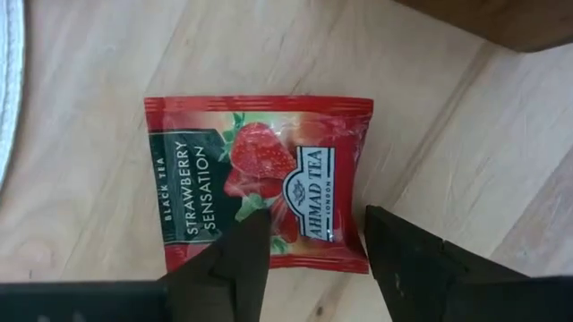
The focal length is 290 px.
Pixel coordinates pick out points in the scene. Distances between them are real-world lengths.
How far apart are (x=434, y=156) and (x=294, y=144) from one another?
0.154 feet

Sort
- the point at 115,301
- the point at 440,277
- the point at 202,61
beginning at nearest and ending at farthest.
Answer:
the point at 115,301, the point at 440,277, the point at 202,61

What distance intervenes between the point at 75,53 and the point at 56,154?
0.04m

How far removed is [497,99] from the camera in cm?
9.1

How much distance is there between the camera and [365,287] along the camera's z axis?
104 millimetres

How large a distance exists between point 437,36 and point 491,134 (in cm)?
3.6

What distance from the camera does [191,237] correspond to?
0.322 feet

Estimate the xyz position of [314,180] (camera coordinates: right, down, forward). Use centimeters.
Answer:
(0.8, 0.5, 9.1)

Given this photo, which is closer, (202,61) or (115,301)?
(115,301)

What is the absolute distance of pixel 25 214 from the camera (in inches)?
4.08

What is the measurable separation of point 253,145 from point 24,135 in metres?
0.08

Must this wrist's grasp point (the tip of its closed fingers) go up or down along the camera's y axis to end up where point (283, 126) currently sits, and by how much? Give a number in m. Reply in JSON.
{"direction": "up", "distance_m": 0.030}

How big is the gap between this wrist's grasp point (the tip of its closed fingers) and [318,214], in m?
0.02

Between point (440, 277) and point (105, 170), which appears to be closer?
point (440, 277)

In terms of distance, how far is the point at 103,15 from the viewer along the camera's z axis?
0.09 meters

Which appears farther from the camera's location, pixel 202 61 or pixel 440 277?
pixel 202 61

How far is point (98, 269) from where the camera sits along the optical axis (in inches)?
4.20

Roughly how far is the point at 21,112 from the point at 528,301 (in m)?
0.14

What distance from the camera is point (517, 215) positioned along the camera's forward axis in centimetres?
9.8

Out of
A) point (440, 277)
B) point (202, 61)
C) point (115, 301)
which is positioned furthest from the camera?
point (202, 61)

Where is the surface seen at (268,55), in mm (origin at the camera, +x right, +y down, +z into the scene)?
(-7, -34, 91)

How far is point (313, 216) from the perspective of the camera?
9.3 cm

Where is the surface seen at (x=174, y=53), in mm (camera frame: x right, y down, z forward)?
(-37, -35, 92)

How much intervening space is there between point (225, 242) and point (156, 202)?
40 mm

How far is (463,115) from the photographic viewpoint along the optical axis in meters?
0.09

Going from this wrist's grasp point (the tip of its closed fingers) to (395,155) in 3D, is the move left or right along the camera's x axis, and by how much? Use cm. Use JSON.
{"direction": "right", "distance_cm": 2.5}

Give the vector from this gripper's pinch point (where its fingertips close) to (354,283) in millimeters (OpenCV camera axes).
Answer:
(13, 24, -5)
